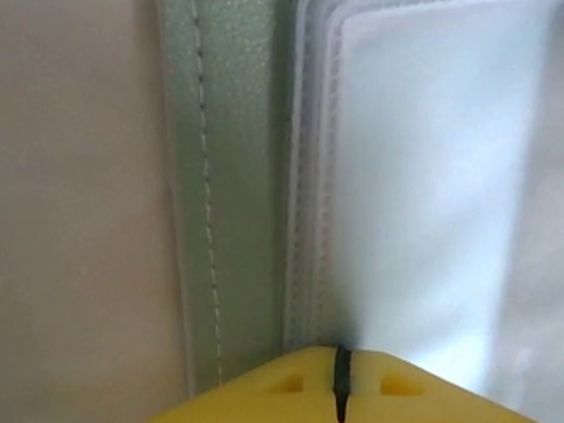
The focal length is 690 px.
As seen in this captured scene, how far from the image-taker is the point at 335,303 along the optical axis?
86mm

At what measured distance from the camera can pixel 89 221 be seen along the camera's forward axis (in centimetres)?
7.6

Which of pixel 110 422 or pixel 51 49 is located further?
pixel 110 422

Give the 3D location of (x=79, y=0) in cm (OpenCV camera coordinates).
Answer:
(-1.9, -1.9, 6.3)

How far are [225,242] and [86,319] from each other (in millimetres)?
18

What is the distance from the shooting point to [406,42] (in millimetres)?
69

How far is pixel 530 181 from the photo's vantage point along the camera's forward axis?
0.085 metres

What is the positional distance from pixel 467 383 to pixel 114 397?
5.0cm

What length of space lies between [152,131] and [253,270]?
22 millimetres

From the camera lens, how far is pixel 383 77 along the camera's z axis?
2.76 inches

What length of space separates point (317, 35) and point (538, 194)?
38 mm

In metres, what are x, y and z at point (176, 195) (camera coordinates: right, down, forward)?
(-0.012, -0.002, 0.078)

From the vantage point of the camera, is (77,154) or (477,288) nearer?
(77,154)

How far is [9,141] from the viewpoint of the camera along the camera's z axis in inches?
2.65

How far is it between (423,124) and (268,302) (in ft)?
0.100

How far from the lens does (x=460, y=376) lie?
0.333 ft

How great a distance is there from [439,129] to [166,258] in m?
0.035

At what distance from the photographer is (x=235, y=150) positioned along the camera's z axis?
0.249 feet

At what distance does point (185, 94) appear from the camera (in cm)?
7.1

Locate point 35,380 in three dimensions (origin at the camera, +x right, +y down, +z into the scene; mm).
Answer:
(-28, 19, 84)

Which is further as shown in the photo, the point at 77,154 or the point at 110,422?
the point at 110,422
